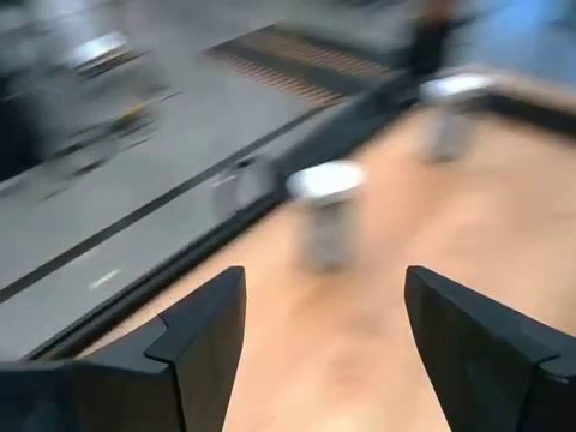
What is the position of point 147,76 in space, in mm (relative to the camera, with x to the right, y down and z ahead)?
(-1074, -1063, 2956)

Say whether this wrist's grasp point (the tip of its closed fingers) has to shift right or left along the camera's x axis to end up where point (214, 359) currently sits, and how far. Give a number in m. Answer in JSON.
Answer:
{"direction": "left", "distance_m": 0.025}

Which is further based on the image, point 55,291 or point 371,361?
point 55,291

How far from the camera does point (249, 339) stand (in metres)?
0.359

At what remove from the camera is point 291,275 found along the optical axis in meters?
0.413

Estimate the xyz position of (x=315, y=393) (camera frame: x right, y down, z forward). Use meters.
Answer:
(0.022, 0.147, 0.319)

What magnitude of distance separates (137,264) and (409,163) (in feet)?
4.247

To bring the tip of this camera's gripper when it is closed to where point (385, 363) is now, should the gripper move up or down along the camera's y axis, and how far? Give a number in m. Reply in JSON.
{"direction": "down", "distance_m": 0.108}

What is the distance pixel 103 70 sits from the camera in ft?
9.442

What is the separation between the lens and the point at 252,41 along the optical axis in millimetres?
3412

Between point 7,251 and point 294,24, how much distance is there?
3.104 m

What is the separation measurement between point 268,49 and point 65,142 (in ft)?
5.814

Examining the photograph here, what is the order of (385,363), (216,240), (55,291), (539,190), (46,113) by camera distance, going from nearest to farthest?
(385,363) → (216,240) → (539,190) → (55,291) → (46,113)

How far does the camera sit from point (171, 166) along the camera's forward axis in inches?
81.07

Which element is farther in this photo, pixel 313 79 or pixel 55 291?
pixel 313 79

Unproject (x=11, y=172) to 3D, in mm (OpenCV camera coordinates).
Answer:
(-1466, -232, 2041)

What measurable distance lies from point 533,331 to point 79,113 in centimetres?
295.5

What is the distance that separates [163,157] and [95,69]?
1278 millimetres

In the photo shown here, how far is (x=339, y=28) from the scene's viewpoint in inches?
140.72

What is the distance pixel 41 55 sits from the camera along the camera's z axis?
2.593 meters

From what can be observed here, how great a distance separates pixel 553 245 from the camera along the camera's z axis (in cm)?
42.8

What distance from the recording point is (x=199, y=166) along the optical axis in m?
2.047

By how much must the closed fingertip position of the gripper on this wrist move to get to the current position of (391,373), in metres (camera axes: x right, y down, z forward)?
(0.078, 0.114, 0.219)

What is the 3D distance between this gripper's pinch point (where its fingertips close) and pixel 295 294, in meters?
0.291

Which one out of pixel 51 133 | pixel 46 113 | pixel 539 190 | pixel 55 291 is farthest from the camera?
pixel 46 113

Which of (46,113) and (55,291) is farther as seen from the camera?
(46,113)

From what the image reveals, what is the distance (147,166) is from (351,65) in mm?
1737
